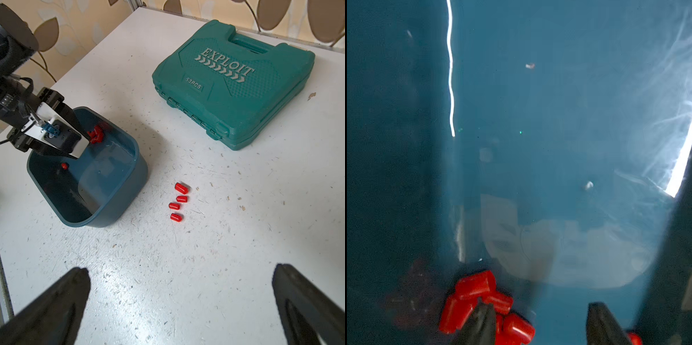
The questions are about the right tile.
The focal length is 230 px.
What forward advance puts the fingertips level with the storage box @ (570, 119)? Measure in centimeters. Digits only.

4.4

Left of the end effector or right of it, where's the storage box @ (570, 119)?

right

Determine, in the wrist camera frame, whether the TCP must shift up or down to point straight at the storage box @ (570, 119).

up

